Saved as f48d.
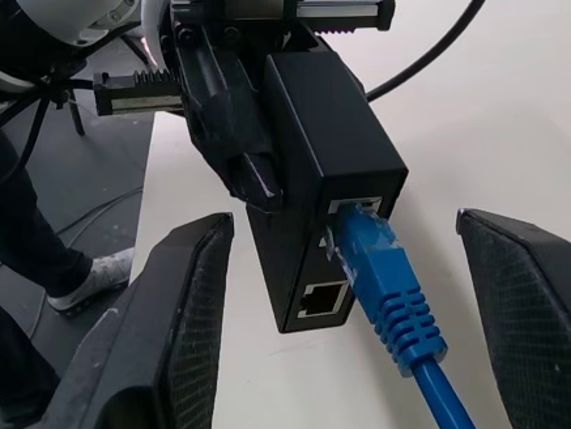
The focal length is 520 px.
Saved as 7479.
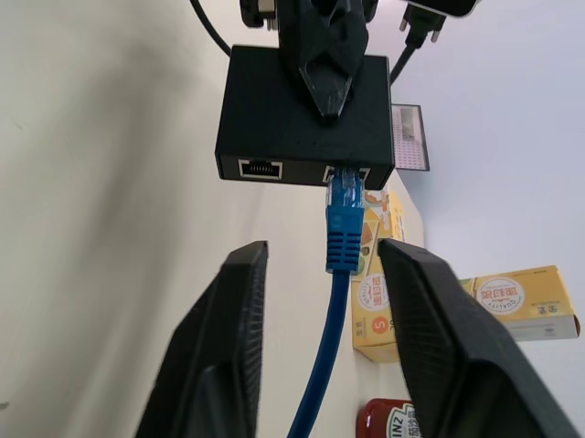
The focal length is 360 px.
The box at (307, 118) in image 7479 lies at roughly 11.8 cm from the camera.
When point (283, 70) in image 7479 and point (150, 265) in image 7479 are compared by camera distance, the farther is point (150, 265) in image 7479.
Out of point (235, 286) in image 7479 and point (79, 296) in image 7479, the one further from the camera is point (79, 296) in image 7479.
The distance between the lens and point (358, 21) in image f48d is 17.7 cm.
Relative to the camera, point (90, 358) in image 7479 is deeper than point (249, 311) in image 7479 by 7.7 cm.
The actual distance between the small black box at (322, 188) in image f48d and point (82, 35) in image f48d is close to 19.4 cm.
